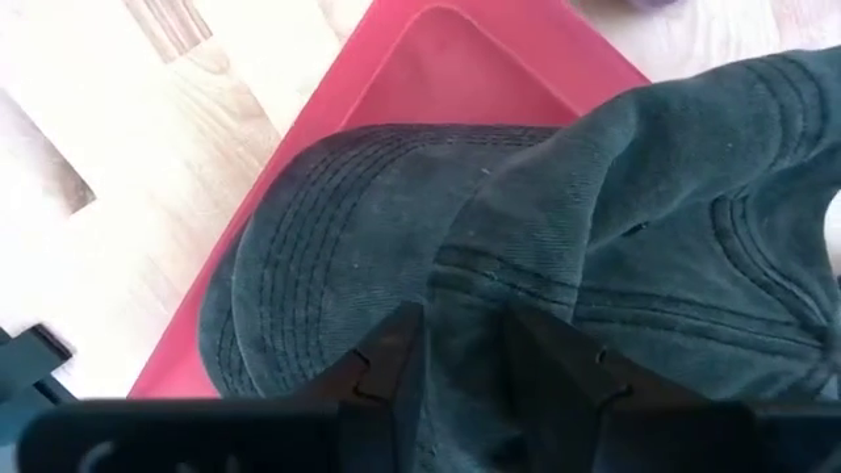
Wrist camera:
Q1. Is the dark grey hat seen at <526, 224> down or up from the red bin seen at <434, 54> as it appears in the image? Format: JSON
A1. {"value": "down"}

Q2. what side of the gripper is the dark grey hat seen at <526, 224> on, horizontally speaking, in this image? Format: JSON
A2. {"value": "right"}

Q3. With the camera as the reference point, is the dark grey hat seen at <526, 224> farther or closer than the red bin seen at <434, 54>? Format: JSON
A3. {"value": "closer"}

